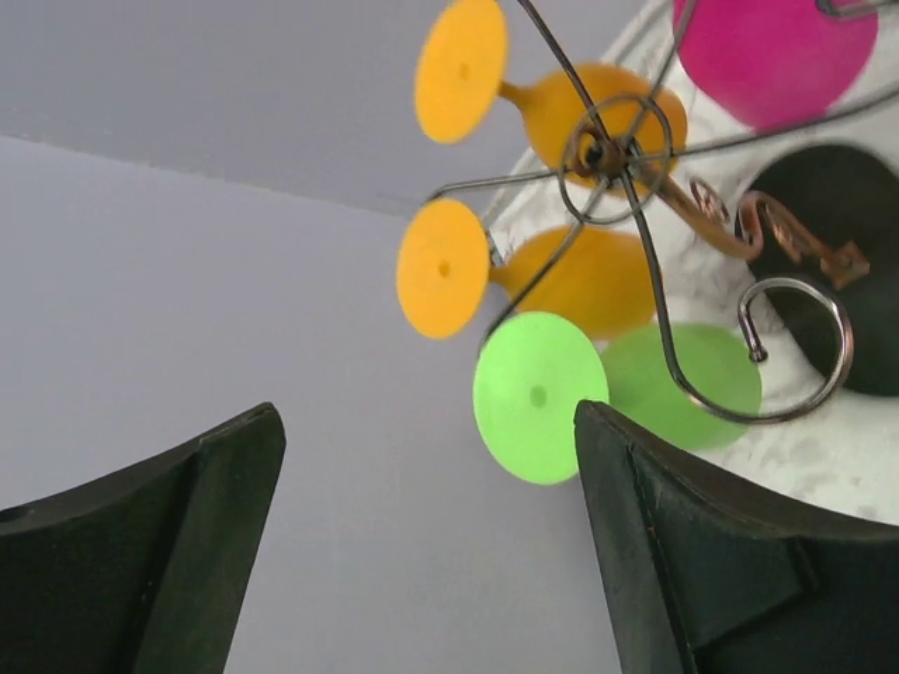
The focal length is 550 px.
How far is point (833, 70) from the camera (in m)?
0.279
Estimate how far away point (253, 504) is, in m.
0.125
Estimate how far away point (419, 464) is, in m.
0.536
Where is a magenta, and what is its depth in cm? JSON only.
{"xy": [776, 62], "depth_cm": 27.0}
